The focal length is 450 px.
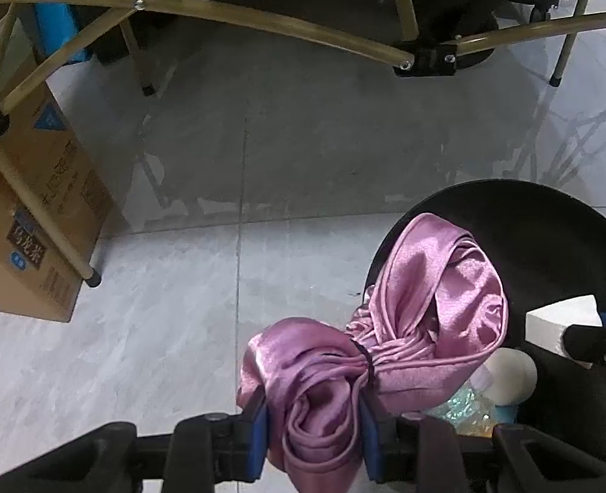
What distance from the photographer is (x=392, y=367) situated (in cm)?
16.1

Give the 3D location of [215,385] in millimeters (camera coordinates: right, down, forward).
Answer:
(-107, 166, 511)

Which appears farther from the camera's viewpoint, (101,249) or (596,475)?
(101,249)

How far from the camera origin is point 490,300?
0.541 ft

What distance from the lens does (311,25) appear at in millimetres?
292

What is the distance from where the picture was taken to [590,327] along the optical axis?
0.611ft

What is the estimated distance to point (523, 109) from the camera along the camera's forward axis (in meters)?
0.747

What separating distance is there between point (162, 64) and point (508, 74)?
0.732 m

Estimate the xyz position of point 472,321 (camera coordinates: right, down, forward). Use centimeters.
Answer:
(6.7, 2.9, 16.5)

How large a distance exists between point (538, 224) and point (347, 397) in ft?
0.832

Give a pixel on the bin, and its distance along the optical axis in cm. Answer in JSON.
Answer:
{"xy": [559, 235], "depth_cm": 30.9}

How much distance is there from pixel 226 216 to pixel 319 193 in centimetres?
14.0

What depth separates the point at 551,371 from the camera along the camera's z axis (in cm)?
38.8

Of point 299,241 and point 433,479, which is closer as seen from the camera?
point 433,479

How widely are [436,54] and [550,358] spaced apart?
0.310 m

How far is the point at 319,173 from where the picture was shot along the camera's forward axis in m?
0.679

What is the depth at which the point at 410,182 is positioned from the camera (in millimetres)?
660

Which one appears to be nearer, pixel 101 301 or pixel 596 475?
pixel 596 475
